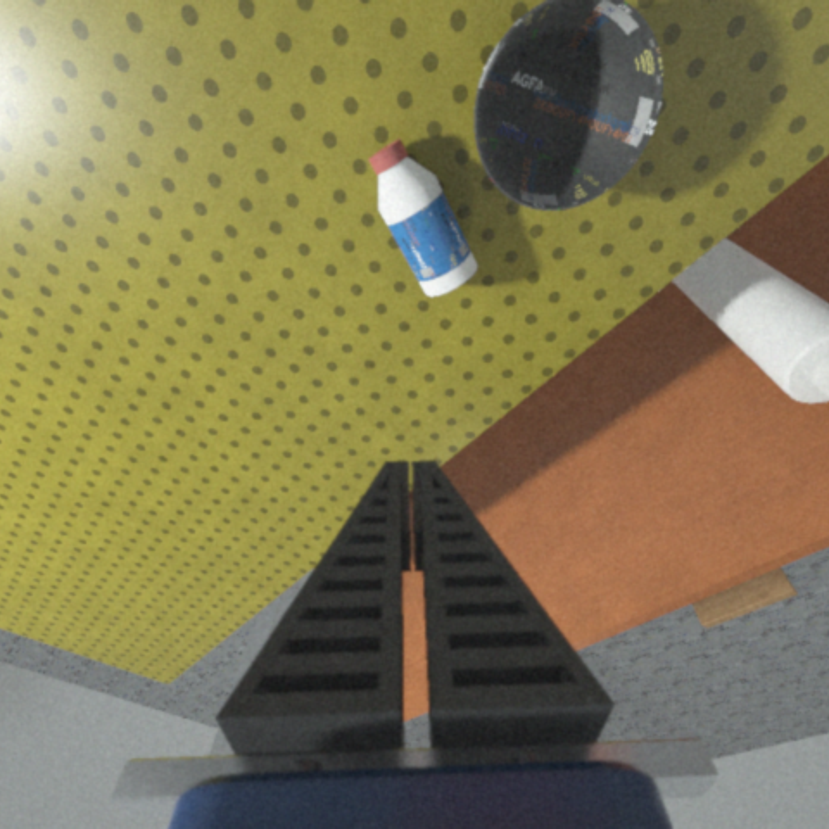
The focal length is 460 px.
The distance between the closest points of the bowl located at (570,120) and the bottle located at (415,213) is 4.3 centimetres.
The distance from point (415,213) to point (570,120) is 14.5 centimetres.
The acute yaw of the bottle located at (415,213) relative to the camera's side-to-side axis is 61 degrees.
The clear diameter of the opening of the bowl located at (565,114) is 12.2 centimetres.
